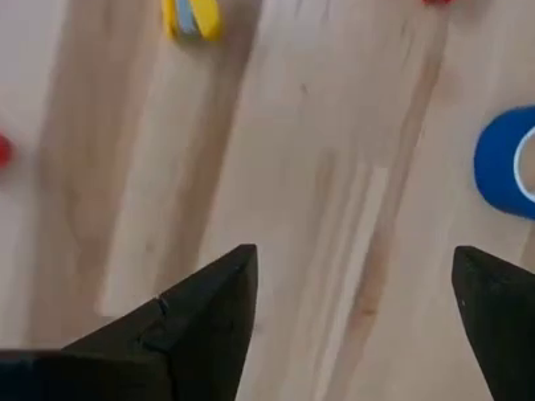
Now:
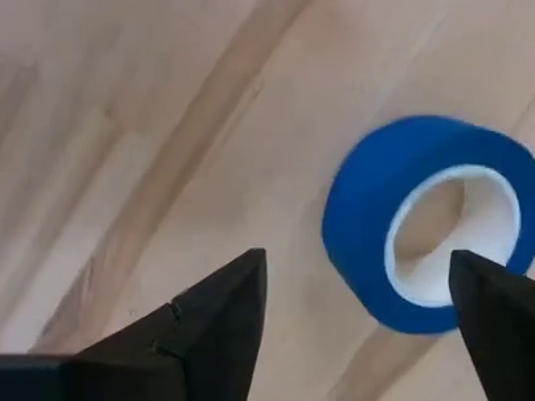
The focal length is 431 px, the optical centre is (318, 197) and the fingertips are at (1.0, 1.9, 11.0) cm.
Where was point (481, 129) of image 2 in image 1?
out of view
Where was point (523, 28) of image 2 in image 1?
out of view
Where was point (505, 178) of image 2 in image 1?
out of view
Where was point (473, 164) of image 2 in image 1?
out of view
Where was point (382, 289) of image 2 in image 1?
[522, 200]
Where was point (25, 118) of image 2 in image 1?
[336, 175]
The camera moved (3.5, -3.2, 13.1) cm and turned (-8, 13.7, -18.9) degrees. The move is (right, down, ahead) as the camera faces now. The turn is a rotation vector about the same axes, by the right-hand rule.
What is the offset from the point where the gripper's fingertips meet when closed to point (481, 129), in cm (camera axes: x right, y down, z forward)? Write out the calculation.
Same point in image 1: out of view, so can't triangulate
Depth ≈ 12.0 cm
Right of the camera = (x − centre x) × depth / focal length = (481 − 318) × 12.0 / 431 = 4.5 cm
Down from the camera = (y − centre y) × depth / focal length = (129 − 197) × 12.0 / 431 = -1.9 cm
From the fingertips = (right, down, depth) − fingertips = (4.5, -1.9, 12.0) − (1.0, 1.9, 11.0) = (3.5, -3.8, 1.0) cm
Between the fingers? no
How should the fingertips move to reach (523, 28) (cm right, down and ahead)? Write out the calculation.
Same point in image 1: out of view, so can't triangulate
Depth ≈ 13.7 cm
Right of the camera ≈ 6.6 cm
Down from the camera ≈ -5.5 cm
From the fingertips = (right, down, depth) − fingertips = (6.6, -5.5, 13.7) − (1.0, 1.9, 11.0) = (5.6, -7.4, 2.7) cm
Between the fingers? no
